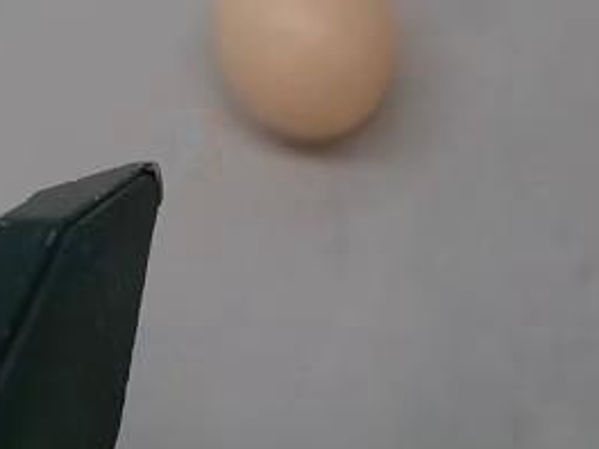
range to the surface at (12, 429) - 6.7 cm
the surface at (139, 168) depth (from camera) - 10.1 cm
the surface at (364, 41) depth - 18.2 cm
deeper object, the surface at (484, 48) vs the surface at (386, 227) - the surface at (484, 48)
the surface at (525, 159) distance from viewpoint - 19.6 cm
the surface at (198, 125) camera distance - 20.2 cm
